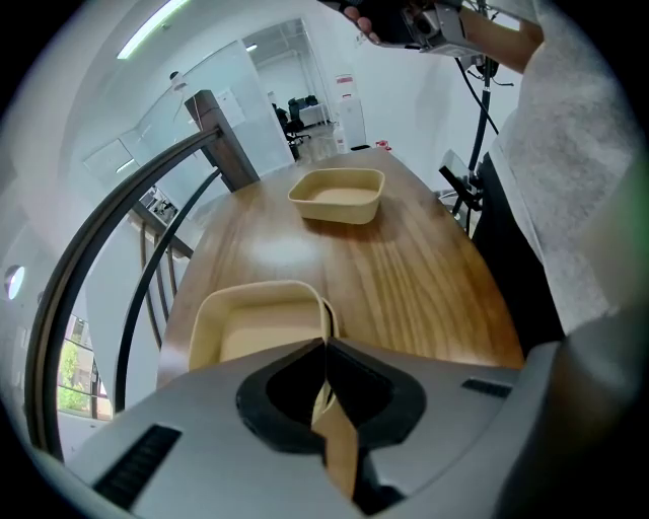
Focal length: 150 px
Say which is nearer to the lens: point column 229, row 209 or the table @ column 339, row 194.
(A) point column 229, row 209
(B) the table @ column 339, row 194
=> B
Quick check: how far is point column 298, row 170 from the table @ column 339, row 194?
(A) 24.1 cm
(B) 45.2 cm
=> A
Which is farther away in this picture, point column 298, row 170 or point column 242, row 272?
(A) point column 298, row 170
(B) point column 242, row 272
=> A
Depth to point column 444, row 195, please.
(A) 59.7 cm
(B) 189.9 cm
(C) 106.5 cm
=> C
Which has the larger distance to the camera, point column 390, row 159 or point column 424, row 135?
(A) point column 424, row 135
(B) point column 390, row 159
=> A
